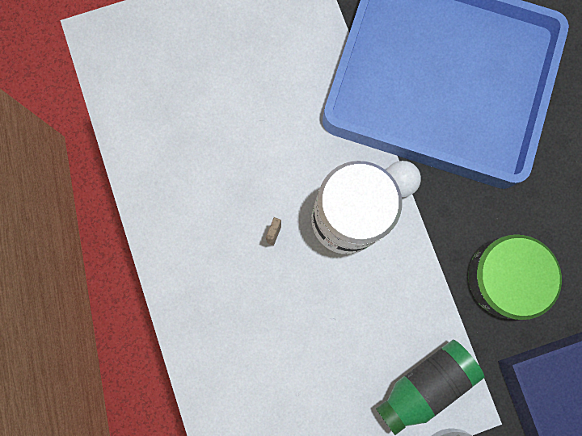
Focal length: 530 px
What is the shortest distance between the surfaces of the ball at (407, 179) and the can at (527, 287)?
approximately 9 cm
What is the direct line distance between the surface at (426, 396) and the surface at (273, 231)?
approximately 21 cm
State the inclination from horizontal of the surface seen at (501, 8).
approximately 90°
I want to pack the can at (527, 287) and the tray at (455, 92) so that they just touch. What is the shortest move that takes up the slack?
approximately 5 cm
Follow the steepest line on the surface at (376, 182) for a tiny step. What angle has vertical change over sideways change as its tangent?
approximately 0°
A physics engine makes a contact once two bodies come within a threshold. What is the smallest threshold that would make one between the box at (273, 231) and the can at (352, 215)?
approximately 3 cm
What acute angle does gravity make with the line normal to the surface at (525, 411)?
approximately 89°
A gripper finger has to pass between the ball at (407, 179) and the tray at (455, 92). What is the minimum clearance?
approximately 1 cm
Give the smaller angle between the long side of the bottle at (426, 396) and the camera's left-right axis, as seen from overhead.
approximately 35°
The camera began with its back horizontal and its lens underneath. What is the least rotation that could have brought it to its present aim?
approximately 9°
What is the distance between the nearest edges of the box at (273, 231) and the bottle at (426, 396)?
approximately 18 cm
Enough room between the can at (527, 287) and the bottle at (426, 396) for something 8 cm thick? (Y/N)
N
